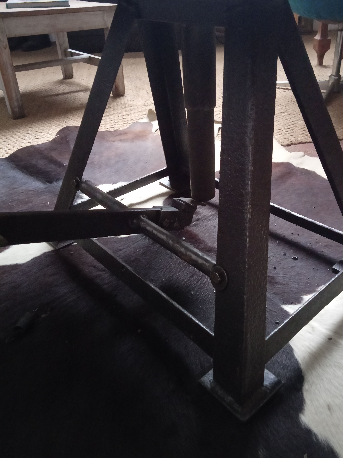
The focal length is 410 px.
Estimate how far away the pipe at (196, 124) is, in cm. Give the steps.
Edges: (197, 24), (202, 201)
Real size ~ 32.3 cm
Size in pixels = sqrt((202 - 197)**2 + (201 - 24)**2) = 177 px
Distance from the camera = focal length * real size / size in pixels = 410 * 32.3 / 177 = 74.8 cm
